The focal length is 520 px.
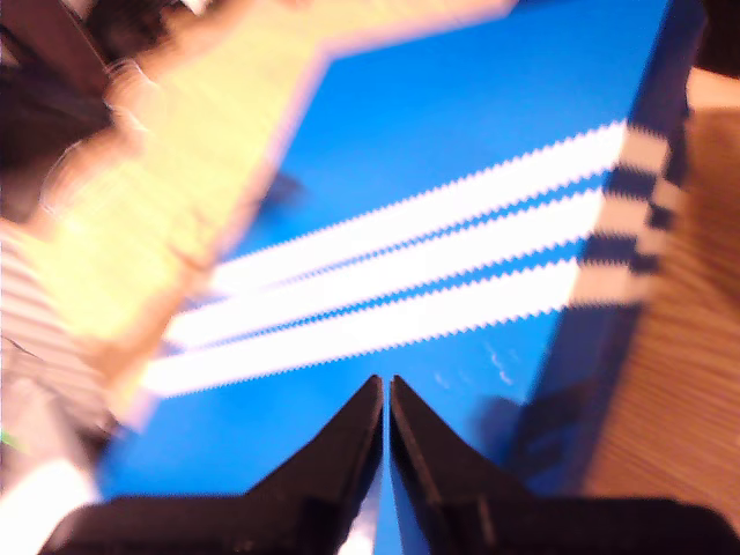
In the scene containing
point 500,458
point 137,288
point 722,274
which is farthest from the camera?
point 137,288

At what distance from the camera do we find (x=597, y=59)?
210 mm

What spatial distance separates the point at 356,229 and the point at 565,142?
95 millimetres

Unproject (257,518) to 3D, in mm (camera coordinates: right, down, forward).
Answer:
(-12, 25, 55)

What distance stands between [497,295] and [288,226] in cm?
12.4

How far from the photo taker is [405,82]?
267 millimetres

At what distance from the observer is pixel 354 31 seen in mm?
516

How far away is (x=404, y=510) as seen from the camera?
4.07 inches

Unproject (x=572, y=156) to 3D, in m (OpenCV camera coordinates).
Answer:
(0.073, -0.045, 0.197)

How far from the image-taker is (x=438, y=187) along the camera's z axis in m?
0.226

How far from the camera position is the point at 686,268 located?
0.270 meters

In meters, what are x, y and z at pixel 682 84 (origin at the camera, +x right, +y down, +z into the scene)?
(0.124, -0.078, 0.214)

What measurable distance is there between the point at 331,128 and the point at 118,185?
1.497ft

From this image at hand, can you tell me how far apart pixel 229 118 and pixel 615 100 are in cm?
46.2

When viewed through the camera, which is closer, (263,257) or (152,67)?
(263,257)

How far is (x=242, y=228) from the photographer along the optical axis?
11.34 inches

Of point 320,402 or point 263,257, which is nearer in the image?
point 320,402

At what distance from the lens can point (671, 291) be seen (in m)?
0.269

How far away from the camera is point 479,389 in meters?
0.175

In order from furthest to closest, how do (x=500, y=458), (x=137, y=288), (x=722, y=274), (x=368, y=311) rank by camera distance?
(x=137, y=288) → (x=722, y=274) → (x=368, y=311) → (x=500, y=458)

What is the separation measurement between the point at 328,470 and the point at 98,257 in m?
0.593

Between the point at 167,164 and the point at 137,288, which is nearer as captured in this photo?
the point at 137,288

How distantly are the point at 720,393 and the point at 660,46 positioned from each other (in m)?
0.154
